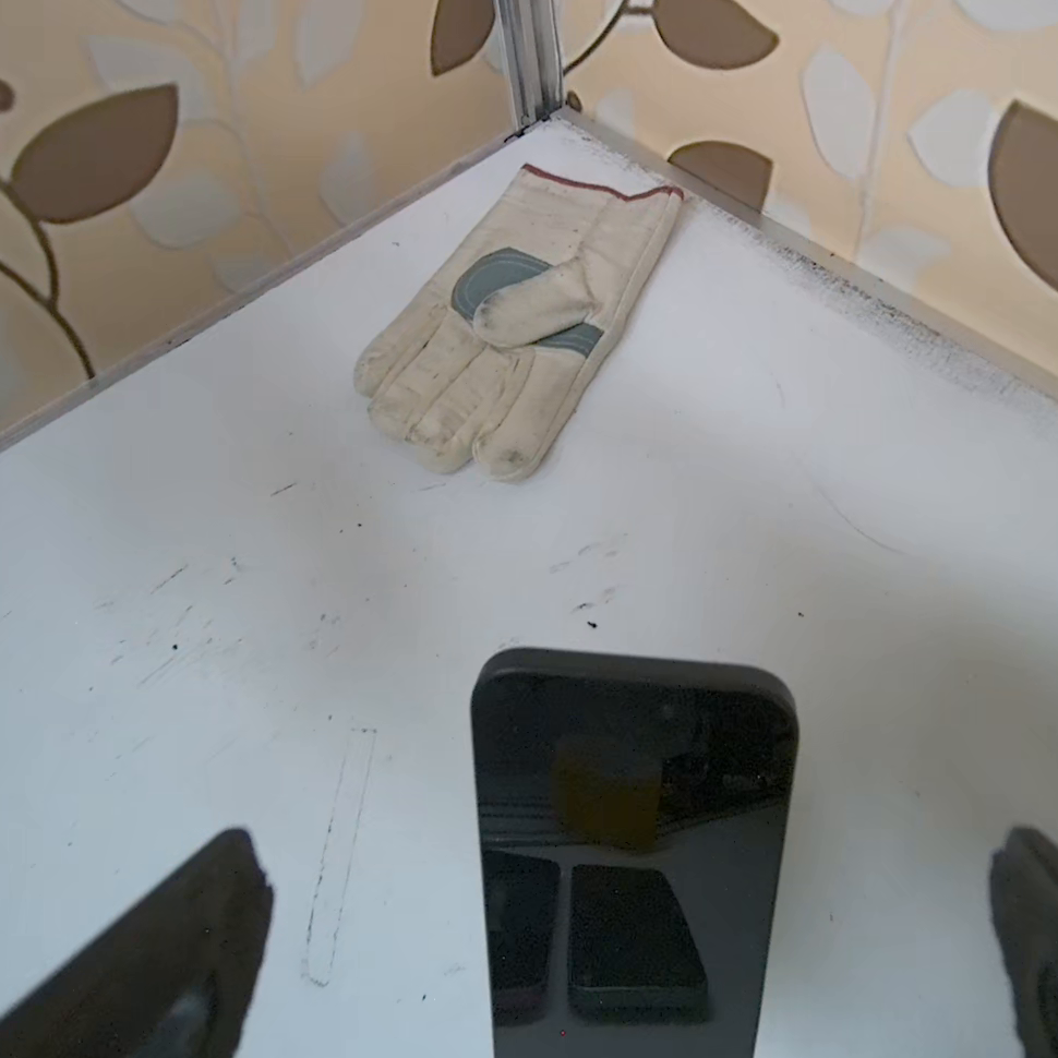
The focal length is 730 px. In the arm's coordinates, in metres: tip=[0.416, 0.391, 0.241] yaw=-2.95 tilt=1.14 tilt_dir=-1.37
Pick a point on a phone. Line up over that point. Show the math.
Phone: at (632, 779)
Going straight down, the gripper lands at: (639, 1019)
Error right in the image ≈ 0.000 m
Error up in the image ≈ 0.033 m
Image right, in the arm's axes = (cos(yaw), sin(yaw)) = (cos(-2.95), sin(-2.95)) = (-0.982, -0.190)
Image up, in the arm's axes = (-sin(yaw), cos(yaw)) = (0.190, -0.982)
Move = error right × image right + error up × image up = 0.000 × (-0.982, -0.190) + 0.033 × (0.190, -0.982) = (0.006, -0.032) m
Target = tip + move = (0.416, 0.391) + (0.006, -0.032) = (0.422, 0.359) m
Distance to move = √(0.006² + (-0.032)²) = 0.033 m
Lined up already (within 0.02 m)? 0.033 ≥ 0.02, so no
